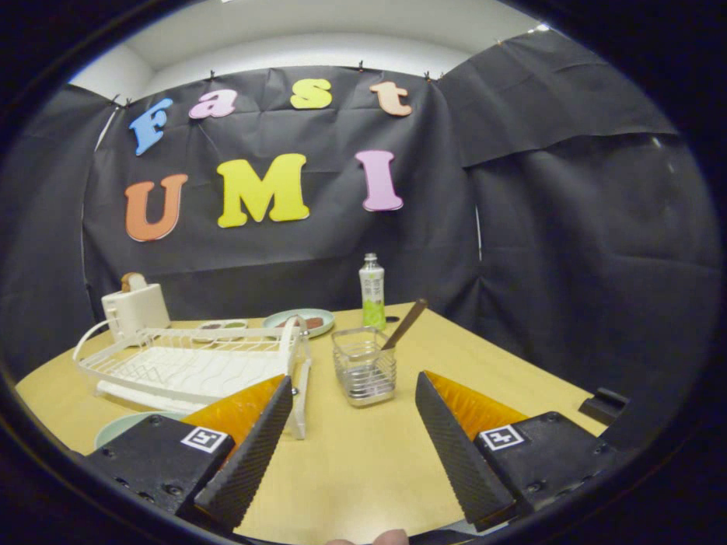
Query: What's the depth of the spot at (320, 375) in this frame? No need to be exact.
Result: 41 cm
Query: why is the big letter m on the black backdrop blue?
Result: the letter m is actually yellow, not blue.
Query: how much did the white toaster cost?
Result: there's no way to tell the toaster's price from the photo.
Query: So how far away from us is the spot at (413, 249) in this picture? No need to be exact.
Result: 100 cm
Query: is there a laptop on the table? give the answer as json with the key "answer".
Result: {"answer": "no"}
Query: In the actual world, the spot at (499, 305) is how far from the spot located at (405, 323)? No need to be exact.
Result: 83 cm
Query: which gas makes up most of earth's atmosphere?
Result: nitrogen
